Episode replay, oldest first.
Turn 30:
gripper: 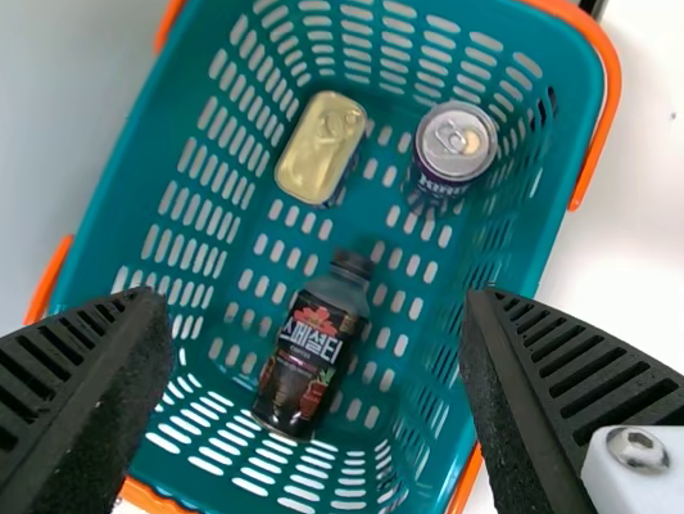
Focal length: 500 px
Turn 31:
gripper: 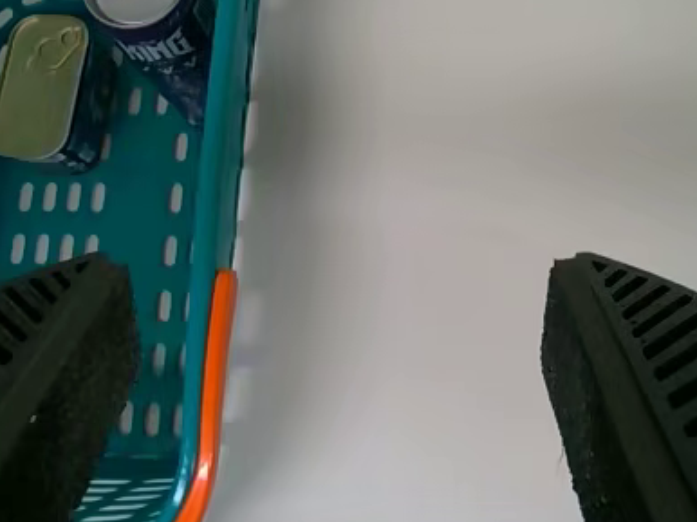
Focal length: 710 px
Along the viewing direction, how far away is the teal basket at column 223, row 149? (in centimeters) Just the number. 28.0
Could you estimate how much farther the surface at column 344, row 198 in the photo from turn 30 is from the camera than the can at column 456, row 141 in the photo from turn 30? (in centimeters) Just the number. 15.8
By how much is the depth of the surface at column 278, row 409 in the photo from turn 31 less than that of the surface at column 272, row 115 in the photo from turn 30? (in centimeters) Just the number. 12.9
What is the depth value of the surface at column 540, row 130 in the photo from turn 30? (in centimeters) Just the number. 35.1
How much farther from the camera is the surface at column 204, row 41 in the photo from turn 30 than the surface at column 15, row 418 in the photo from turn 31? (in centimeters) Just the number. 24.5
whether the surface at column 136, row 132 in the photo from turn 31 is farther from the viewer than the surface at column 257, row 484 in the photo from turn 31 yes
